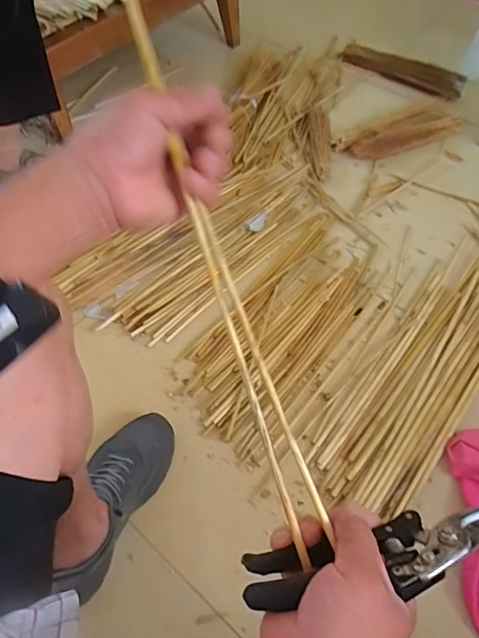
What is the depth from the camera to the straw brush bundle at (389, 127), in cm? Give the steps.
Edge pixels: (338, 152), (451, 113)
Real span across the line of sight ≈ 29.1 cm
Span in pixels = √((451 - 338)² + (152 - 113)²) = 120 px
Focal length ≈ 470 px
Depth = focal length × real span / span in pixels = 470 × 29.1 / 120 = 114.0 cm
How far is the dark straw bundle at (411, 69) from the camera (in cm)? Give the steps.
Edge pixels: (344, 49), (462, 91)
Real span across the line of sight ≈ 33.5 cm
Span in pixels = √((462 - 344)² + (91 - 49)²) = 125 px
Depth = focal length × real span / span in pixels = 470 × 33.5 / 125 = 126.0 cm
